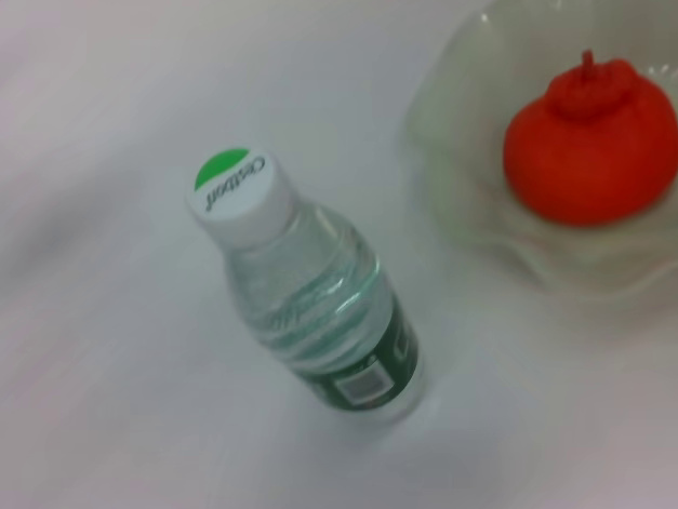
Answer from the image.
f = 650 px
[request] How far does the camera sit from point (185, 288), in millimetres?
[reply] 419 mm
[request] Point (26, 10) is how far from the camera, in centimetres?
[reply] 66.3 cm
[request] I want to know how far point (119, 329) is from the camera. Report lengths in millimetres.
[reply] 417 mm
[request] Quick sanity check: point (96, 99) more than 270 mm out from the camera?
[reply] yep
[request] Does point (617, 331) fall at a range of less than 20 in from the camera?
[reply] yep
